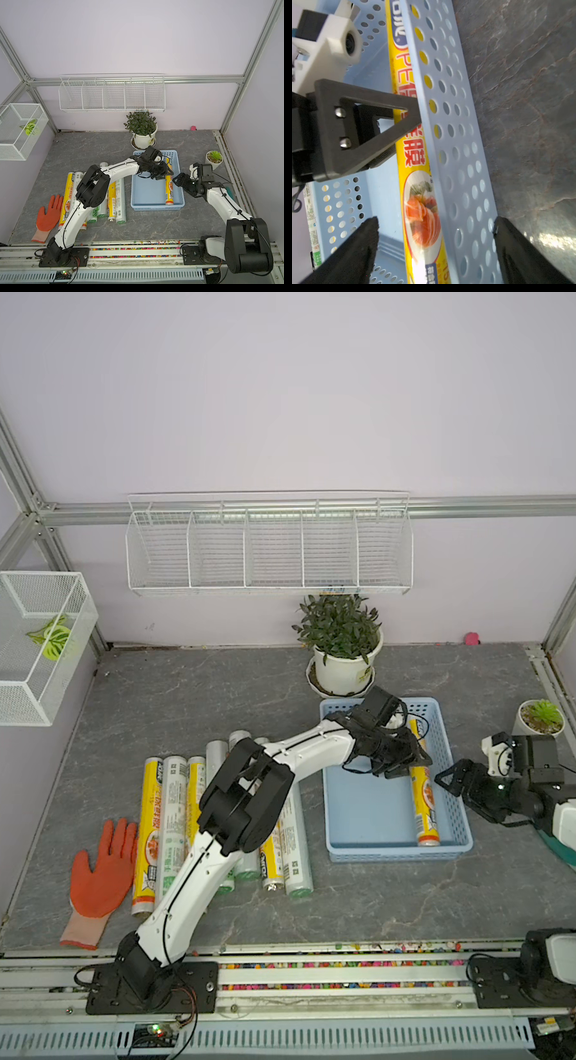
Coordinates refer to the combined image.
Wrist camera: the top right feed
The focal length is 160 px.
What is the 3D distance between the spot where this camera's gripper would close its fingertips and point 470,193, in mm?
34

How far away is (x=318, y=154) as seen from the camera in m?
0.099

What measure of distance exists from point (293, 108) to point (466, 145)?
0.385 ft

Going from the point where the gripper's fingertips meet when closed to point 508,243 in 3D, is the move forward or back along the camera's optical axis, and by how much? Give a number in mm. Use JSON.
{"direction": "back", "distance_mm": 17}

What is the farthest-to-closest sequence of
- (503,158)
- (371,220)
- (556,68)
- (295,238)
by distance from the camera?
1. (295,238)
2. (503,158)
3. (556,68)
4. (371,220)

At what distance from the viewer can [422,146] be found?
0.381 feet

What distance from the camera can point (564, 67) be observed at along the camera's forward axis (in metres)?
0.107

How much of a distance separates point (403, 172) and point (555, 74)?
0.412 feet

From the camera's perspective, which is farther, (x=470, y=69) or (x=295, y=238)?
(x=295, y=238)

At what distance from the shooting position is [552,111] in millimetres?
113

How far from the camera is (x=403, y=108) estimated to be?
11.8 cm

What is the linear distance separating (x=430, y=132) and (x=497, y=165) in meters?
0.080

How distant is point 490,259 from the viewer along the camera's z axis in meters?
0.115

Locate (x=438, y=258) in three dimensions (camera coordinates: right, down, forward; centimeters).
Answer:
(0.3, 7.3, 10.9)

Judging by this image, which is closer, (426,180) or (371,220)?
(371,220)

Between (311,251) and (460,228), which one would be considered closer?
(460,228)

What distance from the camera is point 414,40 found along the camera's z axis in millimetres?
102

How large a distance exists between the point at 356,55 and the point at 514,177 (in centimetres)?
16.6

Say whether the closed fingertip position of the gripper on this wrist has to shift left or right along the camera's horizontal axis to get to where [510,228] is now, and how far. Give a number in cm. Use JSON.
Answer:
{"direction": "right", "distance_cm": 3.9}

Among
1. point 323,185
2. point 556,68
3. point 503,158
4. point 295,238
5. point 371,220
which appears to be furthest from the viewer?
point 295,238

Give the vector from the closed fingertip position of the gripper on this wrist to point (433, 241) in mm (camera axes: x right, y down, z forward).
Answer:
(-1, 14, 14)

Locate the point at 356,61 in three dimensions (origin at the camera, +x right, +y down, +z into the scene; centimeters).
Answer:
(-6.7, -6.6, 13.7)

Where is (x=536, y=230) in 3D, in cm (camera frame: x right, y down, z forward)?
(8.1, 6.5, 12.7)

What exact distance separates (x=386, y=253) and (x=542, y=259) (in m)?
0.277

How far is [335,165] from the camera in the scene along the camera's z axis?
0.093 meters

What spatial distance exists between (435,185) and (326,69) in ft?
0.398

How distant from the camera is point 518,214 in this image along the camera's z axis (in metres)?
0.134
